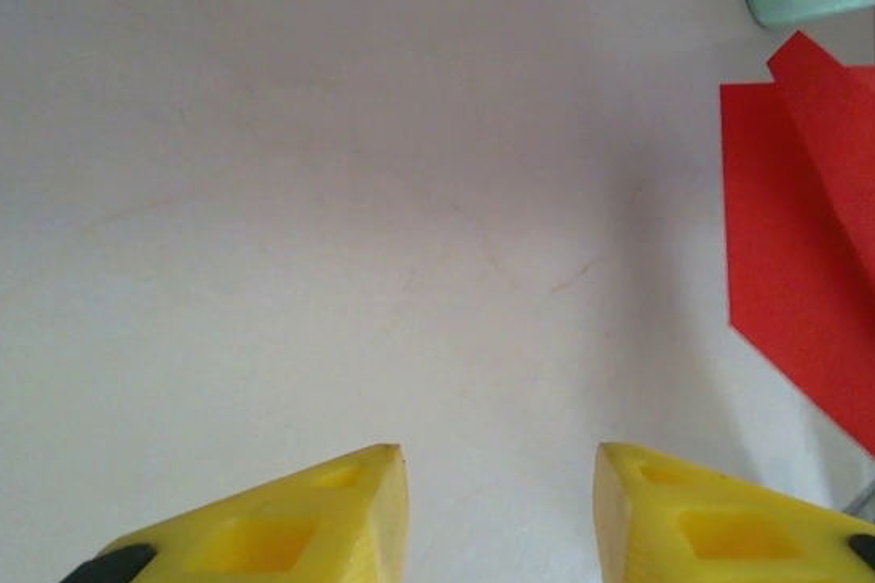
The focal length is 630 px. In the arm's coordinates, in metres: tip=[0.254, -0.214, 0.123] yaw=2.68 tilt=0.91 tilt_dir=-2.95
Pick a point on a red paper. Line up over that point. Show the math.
Red paper: pixel (863, 222)
Where the gripper would land: (214, 386)
Offset right in the image ≈ 0.192 m
Offset up in the image ≈ 0.046 m
Image right, in the arm's axes = (cos(yaw), sin(yaw)) = (cos(2.68), sin(2.68)) = (-0.895, 0.445)
Image up, in the arm's axes = (-sin(yaw), cos(yaw)) = (-0.445, -0.895)
Move = offset right * image right + offset up * image up = 0.192 * (-0.895, 0.445) + 0.046 * (-0.445, -0.895) = (-0.192, 0.044) m
Goal = tip + move = (0.254, -0.214) + (-0.192, 0.044) = (0.062, -0.170) m
Distance to move = sqrt((-0.192)^2 + 0.044^2) = 0.197 m
Lined up already (within 0.02 m)? 0.197 >= 0.02, so no
